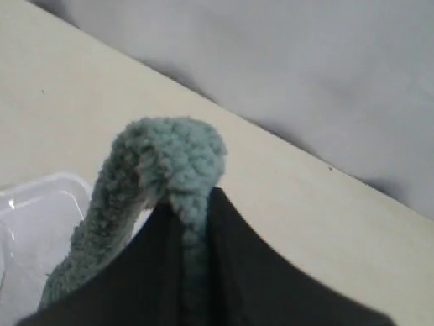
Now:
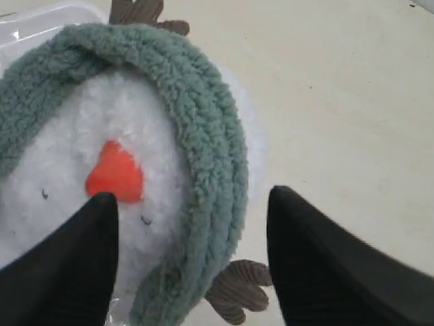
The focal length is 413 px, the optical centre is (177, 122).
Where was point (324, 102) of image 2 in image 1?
hidden
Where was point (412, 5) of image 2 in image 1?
[330, 168]
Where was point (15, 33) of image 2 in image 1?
[11, 202]
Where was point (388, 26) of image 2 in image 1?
[315, 185]
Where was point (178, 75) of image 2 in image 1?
hidden
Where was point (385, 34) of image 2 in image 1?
[314, 192]
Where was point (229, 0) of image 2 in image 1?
hidden
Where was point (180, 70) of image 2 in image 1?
hidden
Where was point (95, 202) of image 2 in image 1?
on the gripper
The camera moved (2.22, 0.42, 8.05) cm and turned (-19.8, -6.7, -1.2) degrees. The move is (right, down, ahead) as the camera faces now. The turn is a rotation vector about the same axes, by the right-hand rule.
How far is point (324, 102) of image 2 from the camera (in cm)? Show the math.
Same point in image 1: hidden, so can't triangulate
Depth ≈ 43.9 cm
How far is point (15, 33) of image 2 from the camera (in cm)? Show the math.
Same point in image 1: (11, 202)
Lens distortion: small
With the camera's turn undone = (11, 202) rotated by (19.8, 6.7, 1.2) degrees = (66, 54)
Parallax in x = 66 − 15 = 51 px
Pixels from centre = 66 − 177 = -111 px
Depth = (focal length × move right − pixels from centre × move ahead) ÷ parallax = (413 × 2.22 − (-111) × 8.05) ÷ 51 = (916.86 − (-893.55)) ÷ 51 = 1810.41 ÷ 51 = 35.5 cm
